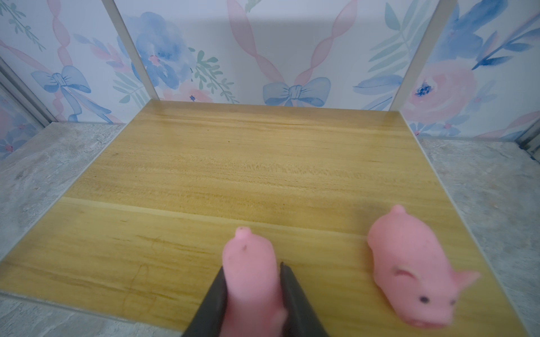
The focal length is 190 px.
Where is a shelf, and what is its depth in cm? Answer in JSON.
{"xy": [233, 175], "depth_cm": 15.6}
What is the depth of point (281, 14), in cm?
32.5
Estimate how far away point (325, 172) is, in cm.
15.3
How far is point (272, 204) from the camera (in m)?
0.137
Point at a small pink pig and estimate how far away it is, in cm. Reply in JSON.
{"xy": [248, 280], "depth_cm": 7.7}
